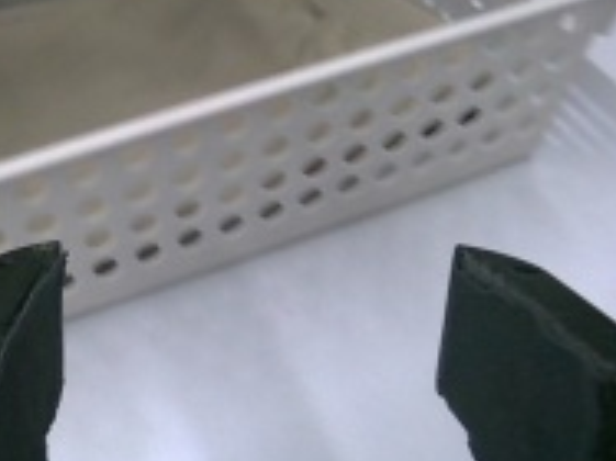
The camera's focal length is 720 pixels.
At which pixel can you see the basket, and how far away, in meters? (179, 159), 0.206 m
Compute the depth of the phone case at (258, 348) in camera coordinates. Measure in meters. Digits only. Not visible
